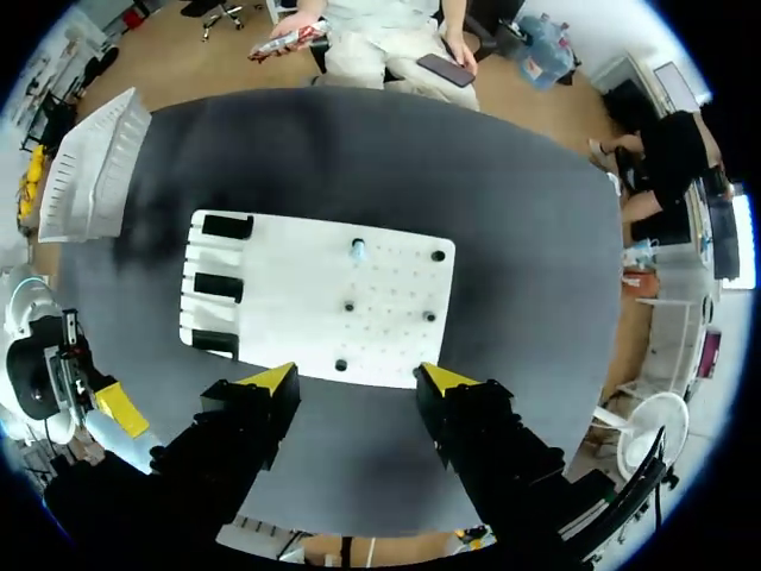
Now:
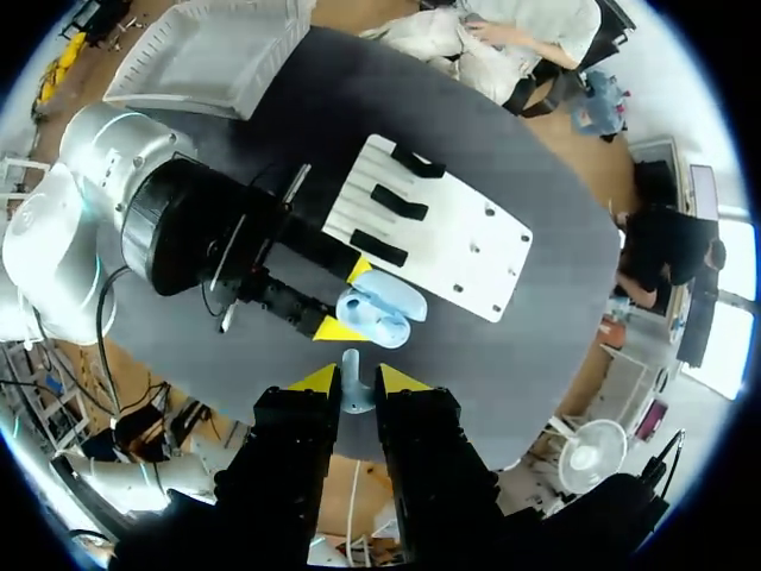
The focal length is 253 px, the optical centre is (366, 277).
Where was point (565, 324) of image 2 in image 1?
[560, 341]
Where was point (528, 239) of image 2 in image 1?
[445, 255]
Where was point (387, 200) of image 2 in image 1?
[209, 286]
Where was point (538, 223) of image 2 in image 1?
[460, 221]
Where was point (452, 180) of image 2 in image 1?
[285, 223]
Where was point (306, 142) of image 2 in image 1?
[151, 244]
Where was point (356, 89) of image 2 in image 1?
[181, 165]
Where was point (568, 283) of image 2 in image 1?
[548, 285]
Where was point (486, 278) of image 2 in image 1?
[385, 338]
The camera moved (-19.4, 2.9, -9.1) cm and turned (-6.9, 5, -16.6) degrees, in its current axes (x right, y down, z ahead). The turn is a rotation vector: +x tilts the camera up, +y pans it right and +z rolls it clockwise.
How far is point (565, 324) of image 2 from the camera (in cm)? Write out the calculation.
In image 1: (560, 341)
Lens distortion: too large to triangulate
Estimated depth ≈ 39.2 cm
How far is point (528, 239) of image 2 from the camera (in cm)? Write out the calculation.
In image 1: (445, 255)
Lens distortion: too large to triangulate
Estimated depth ≈ 33.9 cm
